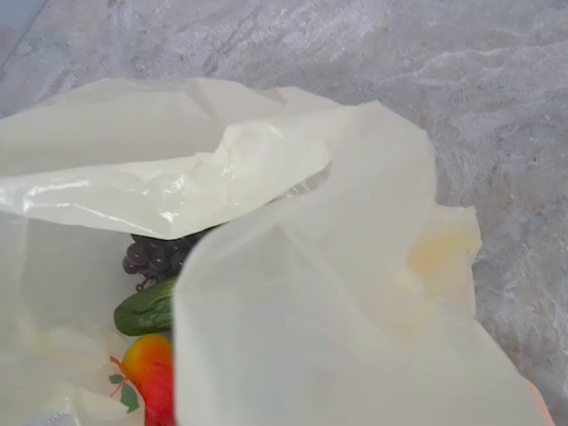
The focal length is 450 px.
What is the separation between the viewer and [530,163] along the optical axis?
417mm

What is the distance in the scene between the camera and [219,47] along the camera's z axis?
531mm

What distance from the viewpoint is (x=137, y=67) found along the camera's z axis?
54.1 centimetres

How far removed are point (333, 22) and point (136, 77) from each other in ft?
0.75

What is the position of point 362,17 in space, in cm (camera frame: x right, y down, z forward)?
(8.7, -19.5, 51.1)

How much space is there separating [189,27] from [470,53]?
0.31 meters

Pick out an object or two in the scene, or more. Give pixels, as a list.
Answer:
- red-yellow mango (152, 379)

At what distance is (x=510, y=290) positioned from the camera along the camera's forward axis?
0.38 m

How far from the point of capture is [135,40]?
556mm

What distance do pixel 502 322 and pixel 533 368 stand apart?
0.04 m

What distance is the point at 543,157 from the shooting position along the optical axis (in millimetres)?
417

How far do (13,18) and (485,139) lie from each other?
0.63 metres

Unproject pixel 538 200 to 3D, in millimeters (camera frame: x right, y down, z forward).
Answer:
(232, -9, 403)

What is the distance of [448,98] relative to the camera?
0.46 m

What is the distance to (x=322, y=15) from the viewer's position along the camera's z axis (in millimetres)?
521
